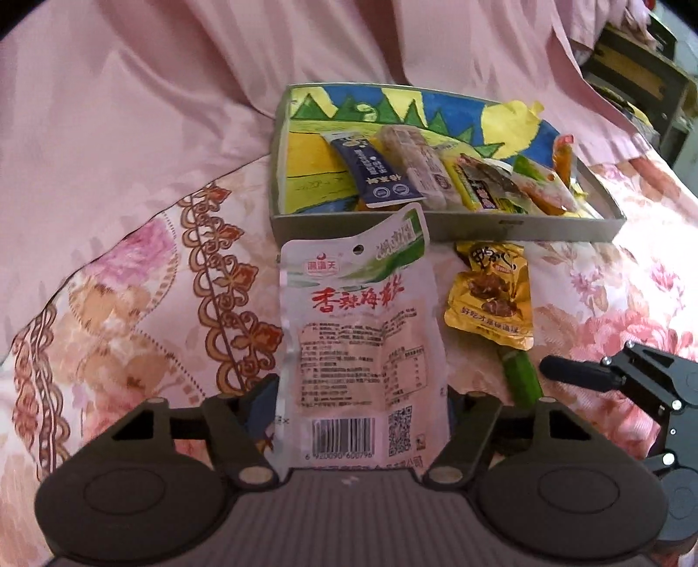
Going by depth from the camera, is the spot at (x=223, y=344) the nearer one relative to the spot at (x=133, y=138)?
Yes
Going by depth from the camera, is the spot at (x=416, y=199) the nearer one relative to the spot at (x=291, y=180)?
Yes
Going by depth from the camera, is the spot at (x=98, y=336) the nearer one relative to the spot at (x=263, y=193)?
Yes
How much distance lies between the spot at (x=133, y=138) and the spot at (x=416, y=199), point to point (millimeters)?
About 304 mm apart.
